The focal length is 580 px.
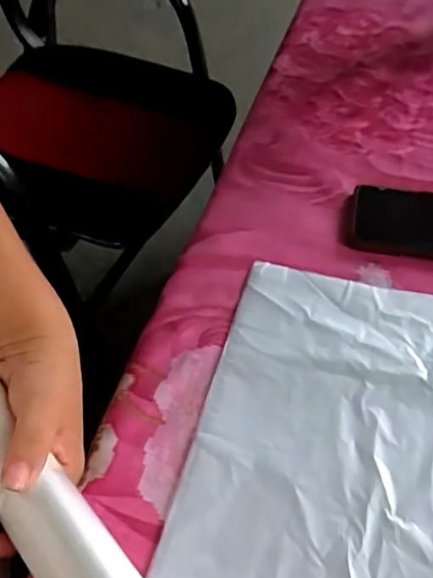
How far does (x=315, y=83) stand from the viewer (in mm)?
643

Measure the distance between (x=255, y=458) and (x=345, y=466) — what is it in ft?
0.177

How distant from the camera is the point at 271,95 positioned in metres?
0.639

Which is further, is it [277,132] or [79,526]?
[277,132]

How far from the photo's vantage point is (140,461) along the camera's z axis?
0.343 meters

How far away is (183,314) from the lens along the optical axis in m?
0.426

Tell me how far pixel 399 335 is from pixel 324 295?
62 mm

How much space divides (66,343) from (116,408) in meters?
0.055

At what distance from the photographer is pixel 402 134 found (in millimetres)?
578

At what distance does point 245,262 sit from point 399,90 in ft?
0.979

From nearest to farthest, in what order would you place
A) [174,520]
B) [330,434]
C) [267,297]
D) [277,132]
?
[174,520] < [330,434] < [267,297] < [277,132]

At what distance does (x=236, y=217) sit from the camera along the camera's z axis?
49.6 centimetres

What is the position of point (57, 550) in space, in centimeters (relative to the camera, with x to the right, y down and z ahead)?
(-7.6, 12.6, 27.1)

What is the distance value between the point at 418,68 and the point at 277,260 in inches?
13.22

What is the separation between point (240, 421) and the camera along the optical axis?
358 millimetres

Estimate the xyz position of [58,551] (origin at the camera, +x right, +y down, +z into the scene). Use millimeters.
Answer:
(-76, 126, 271)

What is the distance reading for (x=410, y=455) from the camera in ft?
1.113

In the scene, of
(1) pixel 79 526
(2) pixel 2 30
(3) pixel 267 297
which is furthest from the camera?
(2) pixel 2 30

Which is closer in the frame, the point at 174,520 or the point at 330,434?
the point at 174,520

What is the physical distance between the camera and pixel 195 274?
45.7 cm

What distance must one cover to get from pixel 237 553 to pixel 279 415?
93 mm

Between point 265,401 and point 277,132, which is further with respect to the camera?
point 277,132

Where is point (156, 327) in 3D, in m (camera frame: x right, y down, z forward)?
(-0.043, 0.028, 0.421)
